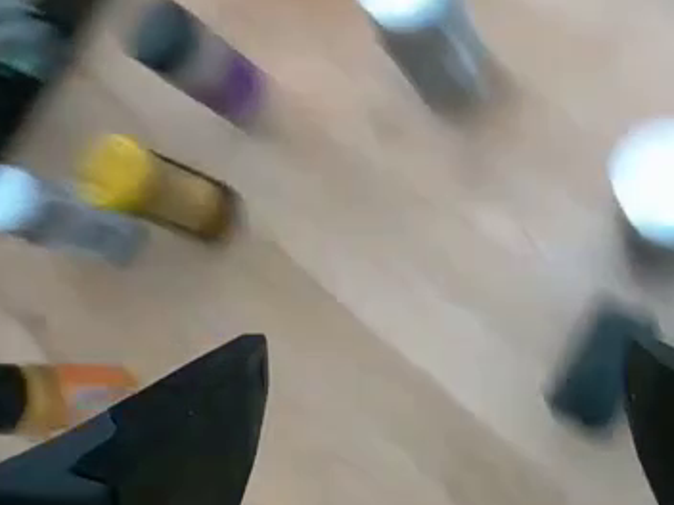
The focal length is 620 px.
Order point x=309, y=475 and point x=657, y=358 by distance to the camera: which is closest?
Answer: Point x=657, y=358 sits closer.
Order point x=485, y=152 and point x=23, y=31 by distance to the camera: which is closest?
Answer: Point x=485, y=152 sits closer.
Order point x=464, y=471 and point x=378, y=165 by distance to the camera: which is closest?
Answer: Point x=464, y=471 sits closer.
